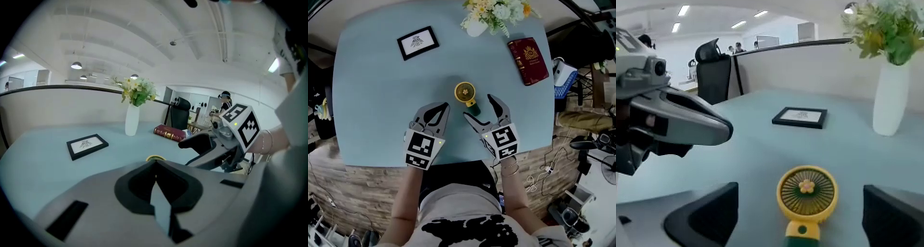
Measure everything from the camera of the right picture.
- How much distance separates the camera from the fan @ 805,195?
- I'd estimate 156 mm.
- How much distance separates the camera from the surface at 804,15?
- I'd estimate 3605 mm.
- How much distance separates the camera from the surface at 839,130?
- I'd estimate 338 mm.
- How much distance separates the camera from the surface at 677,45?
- I'd estimate 4628 mm.
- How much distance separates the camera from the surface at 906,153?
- I'd estimate 208 mm.
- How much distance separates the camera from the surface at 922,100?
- I'd estimate 324 mm.
